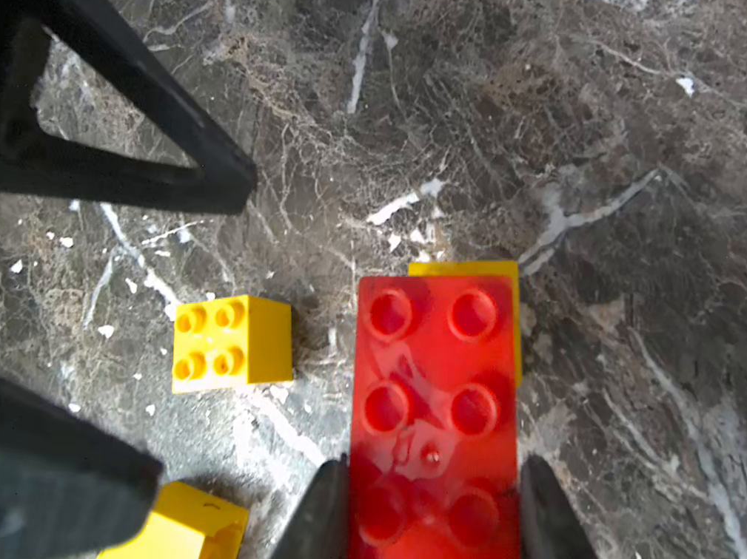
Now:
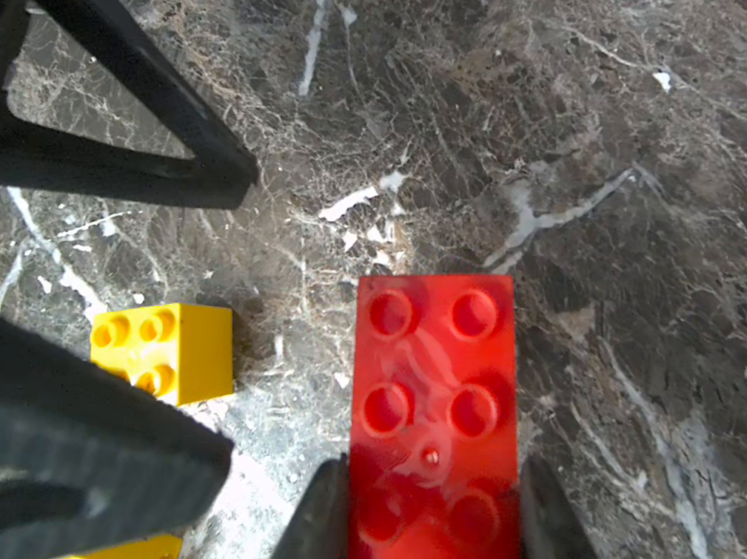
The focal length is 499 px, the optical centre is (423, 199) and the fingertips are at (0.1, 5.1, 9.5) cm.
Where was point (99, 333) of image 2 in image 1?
[181, 321]
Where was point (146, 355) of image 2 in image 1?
[221, 339]
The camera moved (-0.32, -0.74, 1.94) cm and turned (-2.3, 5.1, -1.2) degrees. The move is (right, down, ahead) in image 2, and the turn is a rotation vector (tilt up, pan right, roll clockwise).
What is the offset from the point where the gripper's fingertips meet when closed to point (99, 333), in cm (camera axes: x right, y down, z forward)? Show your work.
Same point in image 1: (181, 321)
Lens distortion: small
Corrected for the turn = (181, 321) rotated by (2.3, -5.1, 1.2) degrees = (124, 300)
Parallax in y = 300 − 333 = -33 px
Pixels from centre = 300 − 199 = 101 px
Depth = (focal length × move down − pixels from centre × move ahead) ÷ parallax = (499 × (-0.74) − 101 × 1.94) ÷ (-33) = (-369.26 − 195.94) ÷ (-33) = -565.2 ÷ (-33) = 17.1 cm
Right of the camera ≈ -11.1 cm
Down from the camera ≈ 4.3 cm
From the fingertips = (right, down, depth) − fingertips = (-11.1, 4.3, 17.1) − (0.1, 5.1, 9.5) = (-11.2, -0.8, 7.6) cm
Would closing now pinch that exact spot? no
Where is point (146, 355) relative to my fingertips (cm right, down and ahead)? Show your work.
Same point in image 1: (221, 339)
Lens distortion: small
Corrected for the turn = (221, 339) rotated by (2.3, -5.1, 1.2) degrees = (167, 318)
Parallax in y = 318 − 355 = -37 px
Pixels from centre = 318 − 199 = 119 px
Depth = (focal length × move down − pixels from centre × move ahead) ÷ parallax = (499 × (-0.74) − 119 × 1.94) ÷ (-37) = (-369.26 − 230.86) ÷ (-37) = -600.12 ÷ (-37) = 16.2 cm
Right of the camera ≈ -9.0 cm
Down from the camera ≈ 4.7 cm
From the fingertips = (right, down, depth) − fingertips = (-9.0, 4.7, 16.2) − (0.1, 5.1, 9.5) = (-9.1, -0.4, 6.7) cm
Would closing now pinch that exact spot? no
